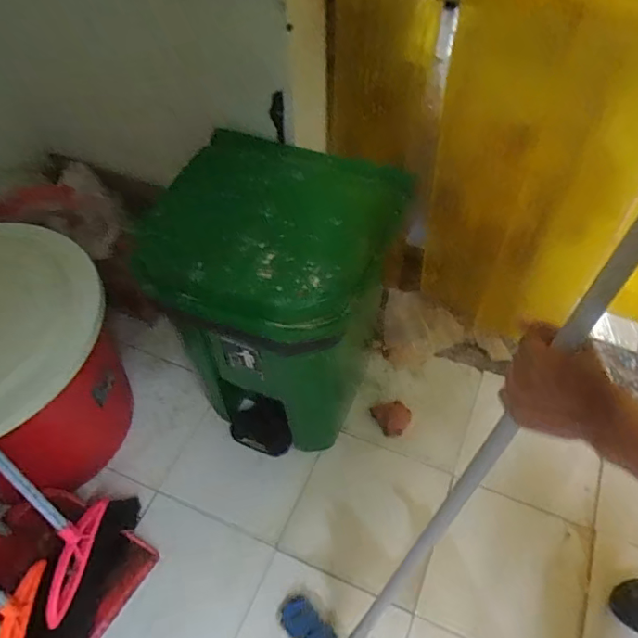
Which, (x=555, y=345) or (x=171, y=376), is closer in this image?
(x=555, y=345)

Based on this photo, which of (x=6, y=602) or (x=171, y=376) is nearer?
(x=6, y=602)

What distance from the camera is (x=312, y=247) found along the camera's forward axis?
82.1cm

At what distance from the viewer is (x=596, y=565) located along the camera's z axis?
1.058 m

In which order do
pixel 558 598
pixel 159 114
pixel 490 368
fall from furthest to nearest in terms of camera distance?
pixel 490 368 > pixel 159 114 > pixel 558 598

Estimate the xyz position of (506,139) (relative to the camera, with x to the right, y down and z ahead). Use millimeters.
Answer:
(370, -354, 1027)

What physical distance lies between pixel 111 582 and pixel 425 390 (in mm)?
824

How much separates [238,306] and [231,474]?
0.610 m

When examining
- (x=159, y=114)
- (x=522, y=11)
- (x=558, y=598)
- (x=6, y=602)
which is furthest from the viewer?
(x=159, y=114)

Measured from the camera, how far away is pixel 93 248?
1.300 m

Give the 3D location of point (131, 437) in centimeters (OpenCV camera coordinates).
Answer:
(-45.0, 28.4, 124.8)

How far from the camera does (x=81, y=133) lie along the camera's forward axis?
121.6cm

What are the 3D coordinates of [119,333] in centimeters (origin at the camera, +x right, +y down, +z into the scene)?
(-58.3, 4.2, 151.8)

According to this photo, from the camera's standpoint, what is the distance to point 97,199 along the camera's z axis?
1297 mm

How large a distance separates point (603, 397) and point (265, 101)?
1078 mm

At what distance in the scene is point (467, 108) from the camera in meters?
0.990

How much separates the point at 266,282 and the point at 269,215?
12.5 centimetres

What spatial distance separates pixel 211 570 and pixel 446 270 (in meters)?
0.845

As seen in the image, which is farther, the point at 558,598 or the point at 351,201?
the point at 558,598

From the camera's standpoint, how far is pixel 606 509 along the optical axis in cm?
110.8

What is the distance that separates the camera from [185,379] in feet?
4.421

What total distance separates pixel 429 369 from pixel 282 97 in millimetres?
743

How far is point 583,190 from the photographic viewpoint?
1055 mm
